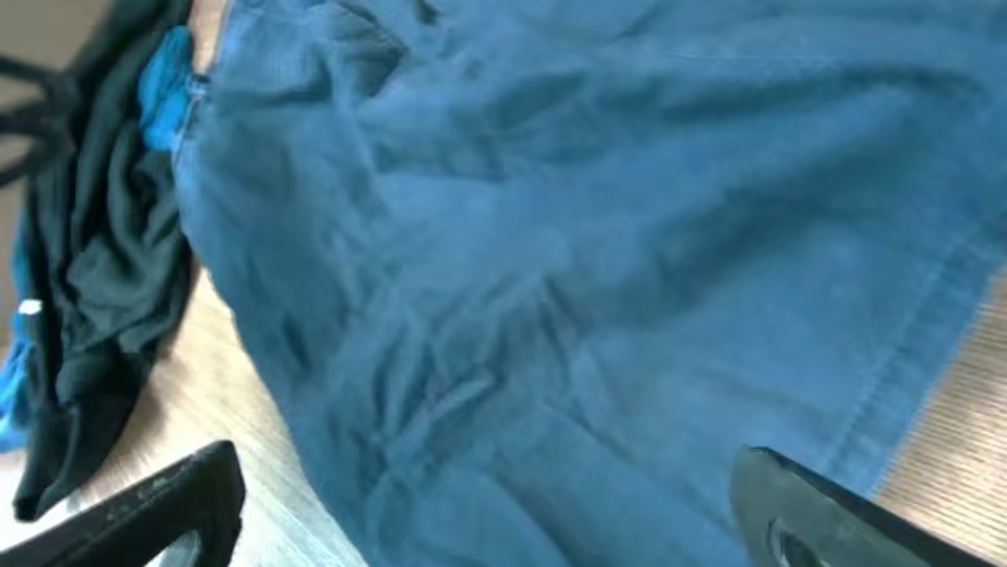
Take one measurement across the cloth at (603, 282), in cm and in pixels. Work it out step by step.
Actual size ≈ 34.3 cm
Edges: (216, 282), (987, 282)
Size in pixels = 987 - 216 = 771 px
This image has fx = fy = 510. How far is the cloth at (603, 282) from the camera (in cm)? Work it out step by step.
Depth = focal length · actual size / size in pixels = 510 · 34.3 / 771 = 22.7 cm
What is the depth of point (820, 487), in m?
0.07
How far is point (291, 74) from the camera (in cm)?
29.5
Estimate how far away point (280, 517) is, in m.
0.30
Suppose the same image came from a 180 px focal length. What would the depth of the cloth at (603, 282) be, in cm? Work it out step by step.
Depth = focal length · actual size / size in pixels = 180 · 34.3 / 771 = 8.0 cm
